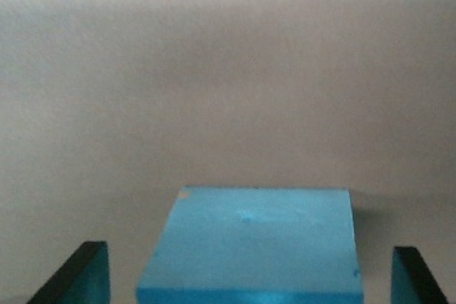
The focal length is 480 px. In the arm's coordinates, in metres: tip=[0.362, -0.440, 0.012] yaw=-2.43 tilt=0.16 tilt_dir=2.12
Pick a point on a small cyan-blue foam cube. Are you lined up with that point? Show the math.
Small cyan-blue foam cube: pixel (251, 289)
Where the gripper would land: (251, 271)
Offset right in the picture: about 0.004 m
Offset up in the picture: about 0.019 m (as if seen from straight overhead; perspective puts the point's pixel below the landing spot)
Picture right, in the arm's axes = (cos(yaw), sin(yaw)) = (cos(-2.43), sin(-2.43)) = (-0.757, -0.653)
Picture up, in the arm's axes = (-sin(yaw), cos(yaw)) = (0.653, -0.757)
Move = offset right * picture right + offset up * picture up = 0.004 * (-0.757, -0.653) + 0.019 * (0.653, -0.757) = (0.009, -0.017) m
New position = tip + move = (0.362, -0.440) + (0.009, -0.017) = (0.371, -0.457) m
Length of the move = sqrt(0.009^2 + (-0.017)^2) = 0.019 m
Lined up (within 0.02 m)? 0.019 < 0.02, so yes
